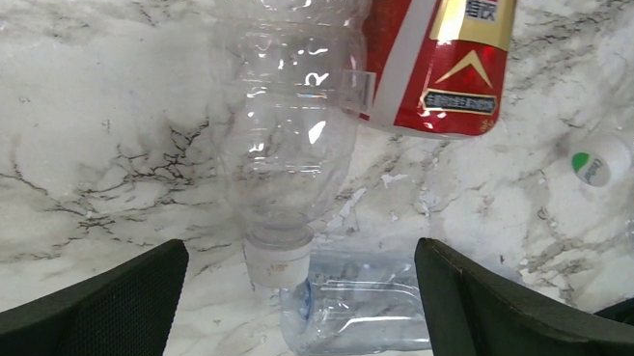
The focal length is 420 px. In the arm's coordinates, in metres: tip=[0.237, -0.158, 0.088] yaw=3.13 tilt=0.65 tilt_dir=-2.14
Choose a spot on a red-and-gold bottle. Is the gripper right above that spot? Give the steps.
Red-and-gold bottle: at (443, 45)
Spot straight below the gripper: (247, 183)
Offset right in the picture: about 0.065 m
Offset up in the picture: about 0.068 m
Picture right, in the arm's axes = (cos(yaw), sin(yaw)) = (cos(3.13), sin(3.13)) = (-1.000, 0.012)
Picture up, in the arm's axes = (-sin(yaw), cos(yaw)) = (-0.012, -1.000)
Move = offset right * picture right + offset up * picture up = 0.065 * (-1.000, 0.012) + 0.068 * (-0.012, -1.000) = (-0.066, -0.067) m
Target = tip + move = (0.237, -0.158) + (-0.066, -0.067) = (0.171, -0.225) m
Distance to move = sqrt((-0.066)^2 + (-0.067)^2) = 0.094 m
Lined up (within 0.02 m)? 0.094 >= 0.02, so no
